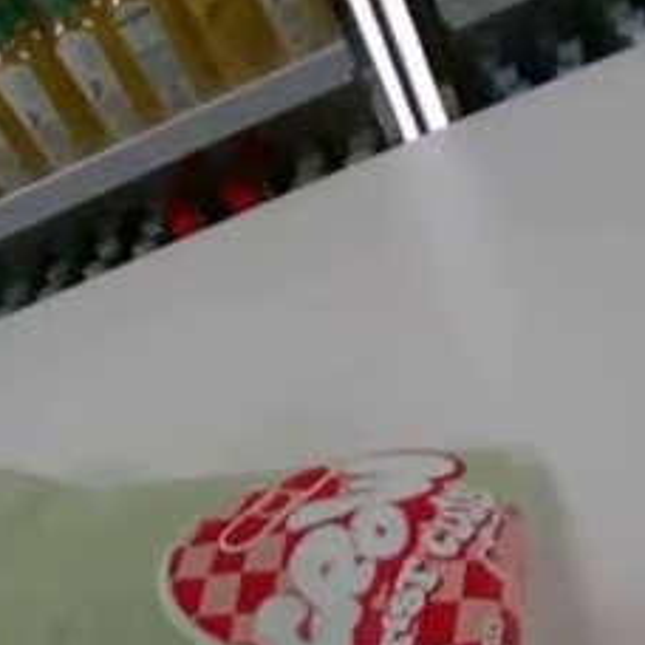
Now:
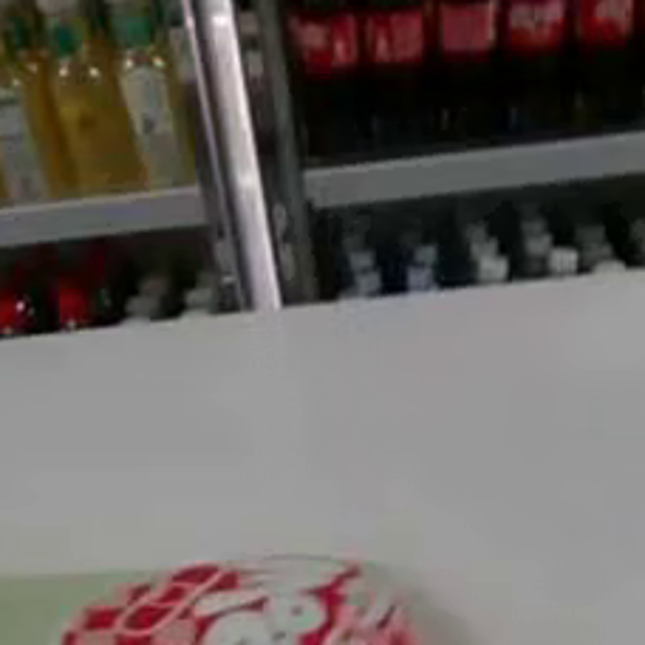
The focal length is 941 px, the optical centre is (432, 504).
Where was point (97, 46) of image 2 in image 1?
out of view
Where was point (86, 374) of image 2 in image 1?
[342, 217]
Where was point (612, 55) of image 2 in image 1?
out of view
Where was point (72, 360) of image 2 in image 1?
[323, 209]
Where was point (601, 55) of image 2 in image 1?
out of view
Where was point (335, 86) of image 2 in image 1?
out of view
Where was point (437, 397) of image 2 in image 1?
out of view
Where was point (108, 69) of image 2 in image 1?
out of view
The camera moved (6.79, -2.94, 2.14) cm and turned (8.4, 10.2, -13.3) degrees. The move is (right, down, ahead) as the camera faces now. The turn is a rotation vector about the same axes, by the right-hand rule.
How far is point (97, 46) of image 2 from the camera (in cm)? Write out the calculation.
In image 1: out of view, so can't triangulate
Depth by eye ~ 94.0 cm
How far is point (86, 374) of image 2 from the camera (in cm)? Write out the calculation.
In image 1: (342, 217)
Lens distortion: small
Corrected for the turn = (342, 217) rotated by (-8.4, -10.2, 13.3) degrees = (229, 324)
Parallax in x = 229 - 86 = 143 px
Pixels from centre = 229 - 432 = -203 px
Depth = (focal length * move right - pixels from centre * move ahead) / parallax = (941 * 6.79 - (-203) * 2.14) / 143 = (6389.39 - (-434.42)) / 143 = 6823.81 / 143 = 47.7 cm
